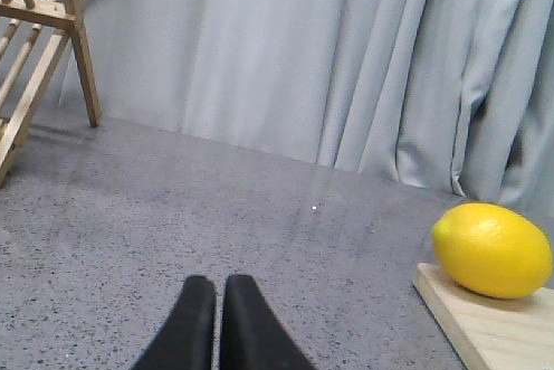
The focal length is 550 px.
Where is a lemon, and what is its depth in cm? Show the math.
Pixel: (489, 247)
Edges: (473, 289), (512, 211)
Size in the image = sqrt((512 - 473)^2 + (289 - 211)^2) = 87 px
Real size: about 6.1 cm
Distance = focal length * real size / size in the image = 550 * 6.1 / 87 = 38.6 cm
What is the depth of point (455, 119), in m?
0.729
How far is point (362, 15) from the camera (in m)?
0.735
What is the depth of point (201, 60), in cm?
77.8
